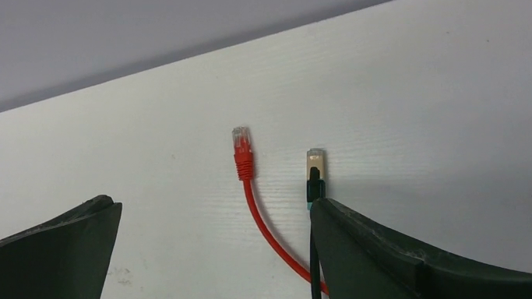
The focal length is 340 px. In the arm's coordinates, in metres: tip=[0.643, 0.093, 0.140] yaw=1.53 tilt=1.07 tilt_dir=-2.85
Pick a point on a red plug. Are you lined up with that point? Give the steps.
Red plug: pixel (240, 133)
Where the gripper would land if lowered straight down: (299, 199)
Offset right in the picture ≈ -0.047 m
Offset up in the picture ≈ 0.054 m
Picture right, in the arm's axes = (cos(yaw), sin(yaw)) = (cos(1.53), sin(1.53)) = (0.041, 0.999)
Picture up, in the arm's axes = (-sin(yaw), cos(yaw)) = (-0.999, 0.041)
Move = offset right × picture right + offset up × picture up = -0.047 × (0.041, 0.999) + 0.054 × (-0.999, 0.041) = (-0.056, -0.045) m
New position = tip + move = (0.643, 0.093) + (-0.056, -0.045) = (0.587, 0.048) m
Length of the move = √((-0.056)² + (-0.045)²) = 0.072 m
Lined up (within 0.02 m)? 0.072 ≥ 0.02, so no
